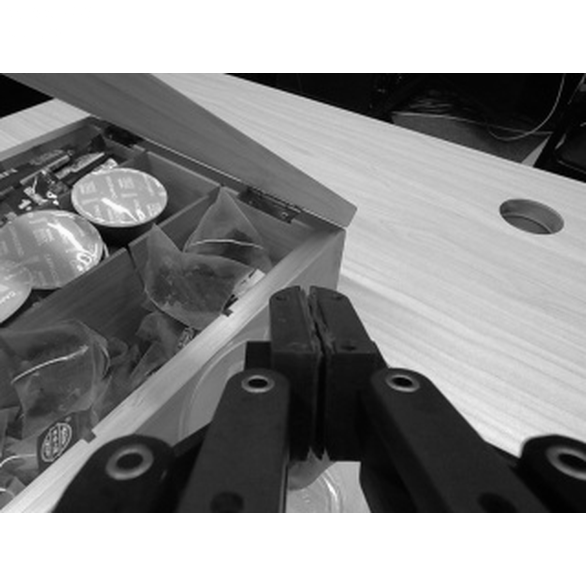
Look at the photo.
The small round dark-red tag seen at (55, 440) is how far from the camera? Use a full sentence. The camera sees the small round dark-red tag seen at (55, 440) at a depth of 6.0 inches.
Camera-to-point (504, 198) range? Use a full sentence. The distance between the lens and point (504, 198) is 14.5 inches.
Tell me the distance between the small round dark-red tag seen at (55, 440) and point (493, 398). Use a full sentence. The Euclidean distance from the small round dark-red tag seen at (55, 440) to point (493, 398) measures 8.8 inches.
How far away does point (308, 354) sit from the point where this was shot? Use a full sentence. The estimated depth of point (308, 354) from the camera is 3.1 inches.
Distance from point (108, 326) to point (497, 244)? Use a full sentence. The segment joining point (497, 244) and point (108, 326) has a length of 11.5 inches.
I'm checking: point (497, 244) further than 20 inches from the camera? Nope
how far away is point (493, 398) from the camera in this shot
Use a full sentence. The distance between the lens and point (493, 398) is 9.2 inches.
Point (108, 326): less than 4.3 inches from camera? Nope
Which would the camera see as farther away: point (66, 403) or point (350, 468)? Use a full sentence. For point (66, 403) versus point (350, 468), the deeper object is point (350, 468).
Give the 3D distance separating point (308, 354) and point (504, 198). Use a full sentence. The straight-line distance between point (308, 354) and point (504, 198) is 14.1 inches.
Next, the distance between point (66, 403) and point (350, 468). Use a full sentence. Taking depth into account, point (66, 403) and point (350, 468) are 5.3 inches apart.
